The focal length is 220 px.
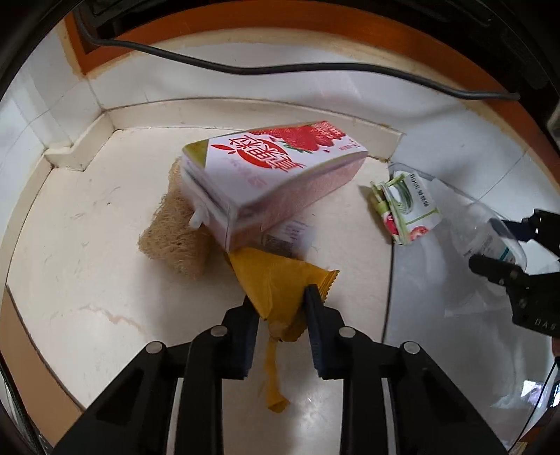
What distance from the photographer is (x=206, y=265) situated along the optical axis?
155 millimetres

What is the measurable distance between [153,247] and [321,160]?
11.7cm

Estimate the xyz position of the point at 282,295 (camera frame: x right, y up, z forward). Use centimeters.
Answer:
(0.2, -3.0, 10.9)

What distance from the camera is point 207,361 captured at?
61 millimetres

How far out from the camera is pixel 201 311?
0.14 meters

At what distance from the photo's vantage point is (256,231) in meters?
0.12

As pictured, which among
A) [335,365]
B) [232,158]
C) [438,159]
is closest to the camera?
[335,365]

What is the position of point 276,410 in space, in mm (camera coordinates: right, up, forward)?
(-2, -117, 112)

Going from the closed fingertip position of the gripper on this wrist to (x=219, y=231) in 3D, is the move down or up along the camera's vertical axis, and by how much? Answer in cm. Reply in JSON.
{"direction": "up", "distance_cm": 3.8}

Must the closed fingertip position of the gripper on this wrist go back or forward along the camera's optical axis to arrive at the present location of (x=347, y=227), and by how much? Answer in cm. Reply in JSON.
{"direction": "forward", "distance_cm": 4.0}

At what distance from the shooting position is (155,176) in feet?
0.63

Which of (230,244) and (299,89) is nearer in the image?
(230,244)

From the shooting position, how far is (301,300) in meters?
0.11

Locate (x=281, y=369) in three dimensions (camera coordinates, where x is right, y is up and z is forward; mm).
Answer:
(2, -88, 126)

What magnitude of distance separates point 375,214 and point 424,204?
0.06 metres

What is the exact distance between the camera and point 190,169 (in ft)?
0.31

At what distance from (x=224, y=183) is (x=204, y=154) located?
0.02 m

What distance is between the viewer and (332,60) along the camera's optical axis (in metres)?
0.12

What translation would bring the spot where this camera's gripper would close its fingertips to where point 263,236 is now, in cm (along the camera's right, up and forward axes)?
(-1.0, 3.6, 0.3)

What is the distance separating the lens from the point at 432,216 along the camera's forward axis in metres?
0.17

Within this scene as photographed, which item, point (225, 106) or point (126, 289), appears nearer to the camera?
point (126, 289)

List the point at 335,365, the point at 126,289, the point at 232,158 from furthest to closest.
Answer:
the point at 126,289 > the point at 232,158 > the point at 335,365

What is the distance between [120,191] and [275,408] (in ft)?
0.81

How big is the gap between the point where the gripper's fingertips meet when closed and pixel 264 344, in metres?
0.04

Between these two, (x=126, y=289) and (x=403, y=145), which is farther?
(x=403, y=145)

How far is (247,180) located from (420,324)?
0.548ft

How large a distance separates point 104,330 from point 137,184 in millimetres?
148
